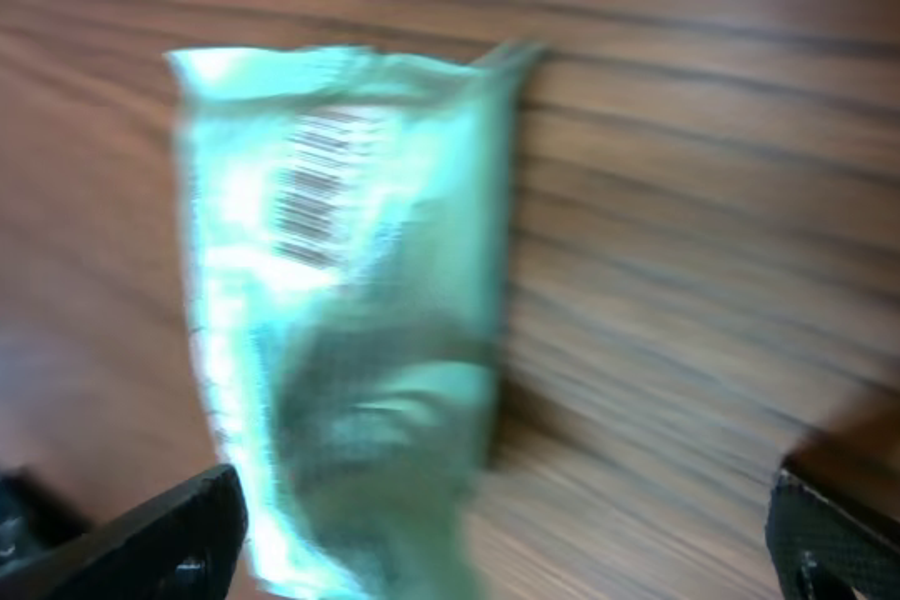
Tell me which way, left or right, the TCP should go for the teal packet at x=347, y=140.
left

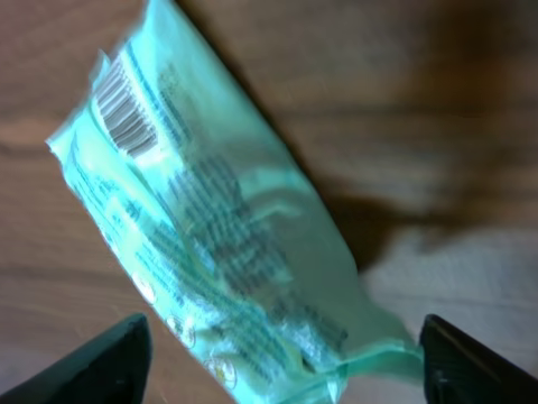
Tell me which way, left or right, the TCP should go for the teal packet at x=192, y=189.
left

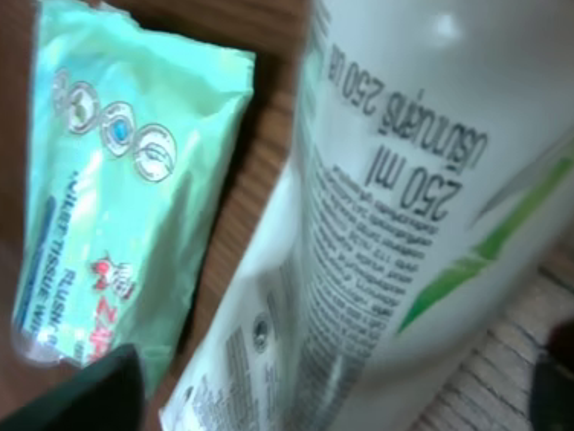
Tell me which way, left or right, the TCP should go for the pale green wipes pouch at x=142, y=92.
left

